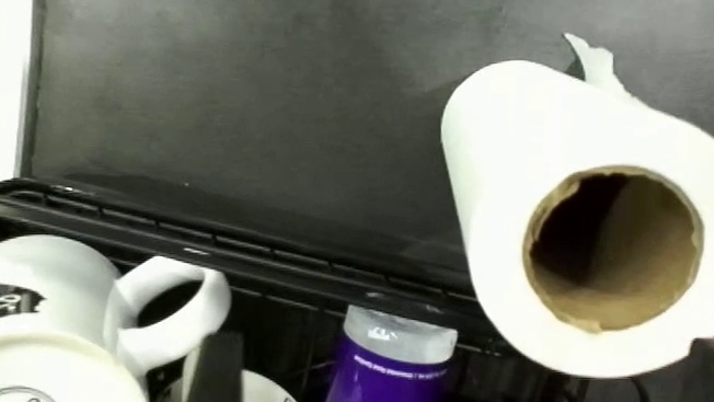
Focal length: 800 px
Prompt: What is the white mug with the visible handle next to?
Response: The mug is next to a purple container with a pale end.

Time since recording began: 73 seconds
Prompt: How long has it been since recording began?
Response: It has been 73 seconds since recording began.

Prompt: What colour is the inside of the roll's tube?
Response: The inside of the tube is brown.

Prompt: i need the depth for the spot @ (598, 64)
(in mm) Return JSON.
Response: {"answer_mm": 378}

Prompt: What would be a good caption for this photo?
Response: A paper roll lies on a dark surface beside a black rack holding mugs and a purple container.

